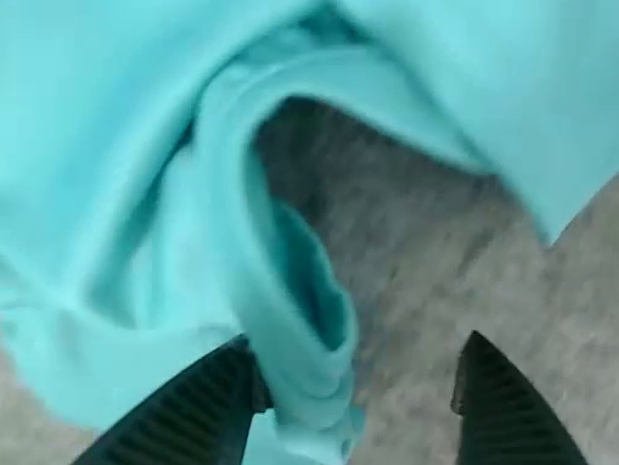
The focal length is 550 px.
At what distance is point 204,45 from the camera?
121 millimetres

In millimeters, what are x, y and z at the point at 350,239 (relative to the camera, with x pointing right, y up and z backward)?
(13, -2, -170)

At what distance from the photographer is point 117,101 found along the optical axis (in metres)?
0.13

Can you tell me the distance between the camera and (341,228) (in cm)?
16.8

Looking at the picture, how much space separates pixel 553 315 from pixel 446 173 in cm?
6.3

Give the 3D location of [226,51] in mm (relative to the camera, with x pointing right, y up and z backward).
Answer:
(-18, 39, -120)

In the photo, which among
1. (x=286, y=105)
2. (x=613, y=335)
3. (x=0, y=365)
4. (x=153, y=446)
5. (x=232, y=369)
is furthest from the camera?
(x=0, y=365)

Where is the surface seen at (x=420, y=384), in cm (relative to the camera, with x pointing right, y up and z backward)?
(4.0, -5.4, -19.4)

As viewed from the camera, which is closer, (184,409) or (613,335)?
(184,409)

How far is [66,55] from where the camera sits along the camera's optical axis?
128mm

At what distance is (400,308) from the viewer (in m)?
0.18

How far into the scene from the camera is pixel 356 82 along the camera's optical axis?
0.12m

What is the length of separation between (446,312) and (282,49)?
10.2 centimetres

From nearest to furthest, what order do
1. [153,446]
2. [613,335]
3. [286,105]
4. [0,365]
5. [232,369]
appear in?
[153,446] < [232,369] < [286,105] < [613,335] < [0,365]

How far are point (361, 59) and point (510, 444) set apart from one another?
0.08 m

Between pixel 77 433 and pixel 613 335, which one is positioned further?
pixel 77 433

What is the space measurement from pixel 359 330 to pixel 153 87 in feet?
0.34

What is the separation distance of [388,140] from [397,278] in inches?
1.79

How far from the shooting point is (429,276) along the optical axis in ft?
0.57

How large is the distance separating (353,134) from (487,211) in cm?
4.6

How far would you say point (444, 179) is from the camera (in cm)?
15.9

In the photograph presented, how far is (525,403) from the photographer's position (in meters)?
0.10

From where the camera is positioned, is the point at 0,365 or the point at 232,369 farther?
the point at 0,365
